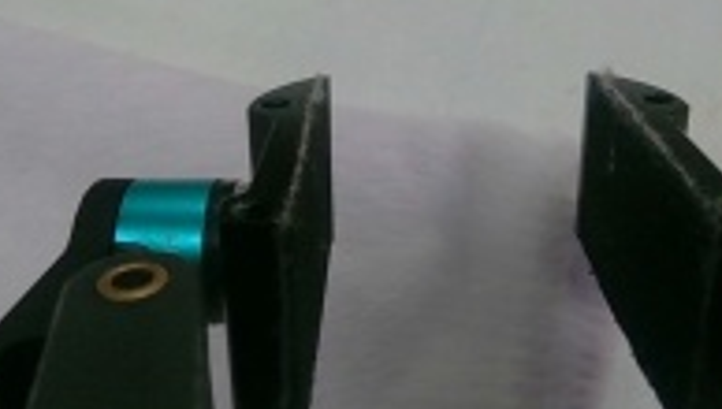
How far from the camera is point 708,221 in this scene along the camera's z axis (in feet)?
0.237

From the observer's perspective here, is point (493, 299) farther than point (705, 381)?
Yes

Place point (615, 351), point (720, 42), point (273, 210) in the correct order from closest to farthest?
point (273, 210), point (615, 351), point (720, 42)

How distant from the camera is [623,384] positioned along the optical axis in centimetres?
14.2

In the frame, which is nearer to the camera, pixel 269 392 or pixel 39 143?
pixel 269 392

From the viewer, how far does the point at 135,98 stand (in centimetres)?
18.9

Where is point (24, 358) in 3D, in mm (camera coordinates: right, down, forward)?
(-29, 13, 72)

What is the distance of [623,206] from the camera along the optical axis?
0.317 feet

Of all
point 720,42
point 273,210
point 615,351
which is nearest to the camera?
point 273,210

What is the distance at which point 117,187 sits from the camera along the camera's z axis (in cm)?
8.5

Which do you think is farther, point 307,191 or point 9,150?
point 9,150

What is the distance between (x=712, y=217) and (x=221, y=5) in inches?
6.09

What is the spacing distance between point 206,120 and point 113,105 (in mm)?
24

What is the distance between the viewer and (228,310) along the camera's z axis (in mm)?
79

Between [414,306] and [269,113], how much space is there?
0.068 m

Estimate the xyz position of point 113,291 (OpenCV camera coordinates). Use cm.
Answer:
(-2.1, 0.7, 7.0)

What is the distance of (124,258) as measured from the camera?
0.074 metres

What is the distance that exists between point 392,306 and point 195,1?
9.9 cm

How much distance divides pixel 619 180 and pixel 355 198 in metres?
0.077

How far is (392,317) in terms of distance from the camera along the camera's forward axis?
153 millimetres

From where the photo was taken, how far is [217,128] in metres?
0.181

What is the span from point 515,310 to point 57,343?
0.101 metres

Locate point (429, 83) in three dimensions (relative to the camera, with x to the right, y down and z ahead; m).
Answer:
(0.016, -0.027, 0.180)
